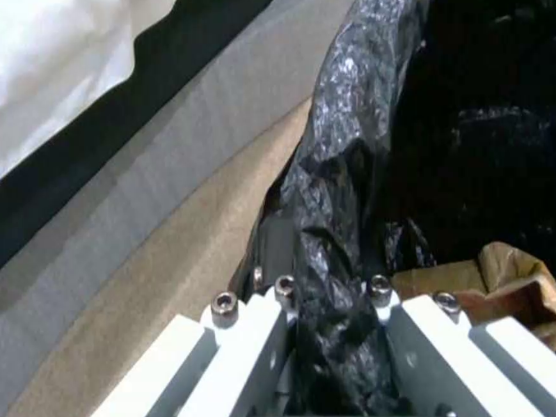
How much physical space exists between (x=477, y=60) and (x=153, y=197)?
1.539 feet

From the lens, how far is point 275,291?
92 mm

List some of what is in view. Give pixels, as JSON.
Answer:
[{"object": "trash bin", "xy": [354, 110]}]

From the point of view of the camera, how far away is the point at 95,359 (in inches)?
17.97

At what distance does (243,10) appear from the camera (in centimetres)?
49.5

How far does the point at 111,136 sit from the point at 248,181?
0.273m

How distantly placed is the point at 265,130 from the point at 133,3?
0.382 m

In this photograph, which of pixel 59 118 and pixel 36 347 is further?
pixel 36 347

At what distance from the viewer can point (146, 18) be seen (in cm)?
32.3

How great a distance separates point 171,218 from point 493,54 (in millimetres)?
511

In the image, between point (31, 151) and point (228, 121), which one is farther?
point (228, 121)

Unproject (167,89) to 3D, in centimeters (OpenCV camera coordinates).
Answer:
(-14.9, -12.1, 42.2)

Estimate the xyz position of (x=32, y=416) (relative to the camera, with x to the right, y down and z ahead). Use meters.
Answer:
(-0.335, 0.213, 0.424)

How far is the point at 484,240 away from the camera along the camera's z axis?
22.6 centimetres

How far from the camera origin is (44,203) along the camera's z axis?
32.7 cm

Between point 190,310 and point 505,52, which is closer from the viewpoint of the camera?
point 505,52

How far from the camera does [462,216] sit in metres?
0.224

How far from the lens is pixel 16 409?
1.407ft
